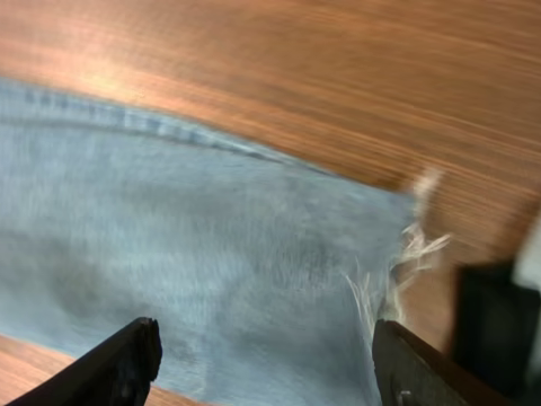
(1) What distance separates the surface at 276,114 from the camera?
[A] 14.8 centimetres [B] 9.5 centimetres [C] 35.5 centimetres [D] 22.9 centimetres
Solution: D
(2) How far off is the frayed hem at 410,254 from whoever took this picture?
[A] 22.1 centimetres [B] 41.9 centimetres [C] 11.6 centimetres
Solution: A
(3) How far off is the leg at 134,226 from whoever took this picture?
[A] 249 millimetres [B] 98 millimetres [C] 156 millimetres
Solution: A
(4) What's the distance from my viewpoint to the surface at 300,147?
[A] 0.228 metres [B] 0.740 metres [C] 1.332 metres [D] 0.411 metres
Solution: A
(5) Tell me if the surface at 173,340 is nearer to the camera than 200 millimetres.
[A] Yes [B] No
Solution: B
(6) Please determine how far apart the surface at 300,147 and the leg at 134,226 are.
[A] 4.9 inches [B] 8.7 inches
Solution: A
